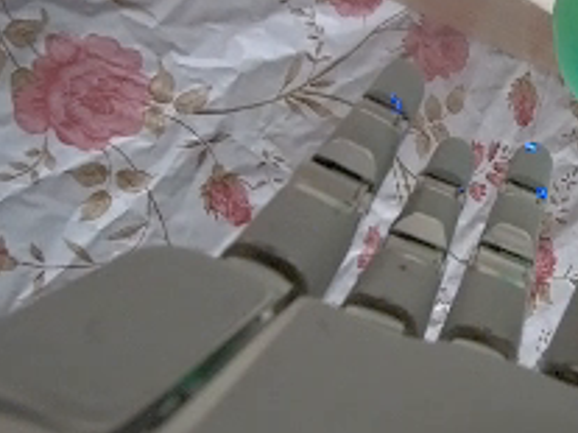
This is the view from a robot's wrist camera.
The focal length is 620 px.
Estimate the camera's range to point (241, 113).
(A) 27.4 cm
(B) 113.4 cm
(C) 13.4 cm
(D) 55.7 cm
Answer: D
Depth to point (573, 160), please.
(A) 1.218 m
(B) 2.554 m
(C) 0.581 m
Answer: C
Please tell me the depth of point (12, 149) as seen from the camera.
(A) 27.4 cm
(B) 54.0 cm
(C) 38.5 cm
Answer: B
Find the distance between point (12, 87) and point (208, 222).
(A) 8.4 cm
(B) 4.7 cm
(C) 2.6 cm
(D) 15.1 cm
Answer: D
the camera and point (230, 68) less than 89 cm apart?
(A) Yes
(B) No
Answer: A
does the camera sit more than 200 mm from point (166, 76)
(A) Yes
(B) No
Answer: A
